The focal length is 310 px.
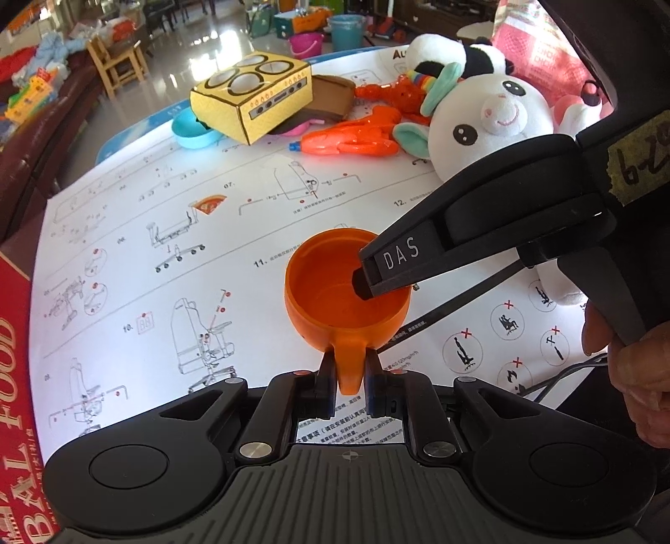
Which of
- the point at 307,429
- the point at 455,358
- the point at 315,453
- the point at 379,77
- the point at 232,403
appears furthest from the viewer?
the point at 379,77

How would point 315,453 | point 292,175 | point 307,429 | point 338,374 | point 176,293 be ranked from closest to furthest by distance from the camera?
point 315,453
point 338,374
point 307,429
point 176,293
point 292,175

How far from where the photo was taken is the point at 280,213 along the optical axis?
0.893ft

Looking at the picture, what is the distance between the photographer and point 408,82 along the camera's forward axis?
0.960ft

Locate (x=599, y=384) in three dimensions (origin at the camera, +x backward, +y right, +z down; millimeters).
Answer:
(-189, 209, 82)

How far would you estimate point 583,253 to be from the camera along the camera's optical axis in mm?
86

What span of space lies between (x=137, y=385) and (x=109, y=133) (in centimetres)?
193.9

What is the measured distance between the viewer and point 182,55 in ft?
6.291

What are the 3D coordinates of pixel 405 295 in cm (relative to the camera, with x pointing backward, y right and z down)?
(-15.0, 2.7, 0.5)

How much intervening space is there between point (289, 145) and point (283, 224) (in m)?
0.096

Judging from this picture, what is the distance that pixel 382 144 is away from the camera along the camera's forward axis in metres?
0.288

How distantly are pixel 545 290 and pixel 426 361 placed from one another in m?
0.119

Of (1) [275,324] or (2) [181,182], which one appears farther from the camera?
(2) [181,182]

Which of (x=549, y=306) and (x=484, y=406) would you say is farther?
(x=549, y=306)

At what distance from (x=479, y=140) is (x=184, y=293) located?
270mm

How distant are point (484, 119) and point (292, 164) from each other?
19.3 centimetres

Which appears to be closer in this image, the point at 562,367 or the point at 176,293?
the point at 562,367

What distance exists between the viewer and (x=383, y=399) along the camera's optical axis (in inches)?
3.76

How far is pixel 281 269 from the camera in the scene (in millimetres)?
244

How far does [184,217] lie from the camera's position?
275 mm

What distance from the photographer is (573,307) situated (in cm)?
22.3

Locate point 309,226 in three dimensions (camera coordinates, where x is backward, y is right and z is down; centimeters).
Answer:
(-26.4, -3.3, -5.0)

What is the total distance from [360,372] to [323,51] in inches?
78.20
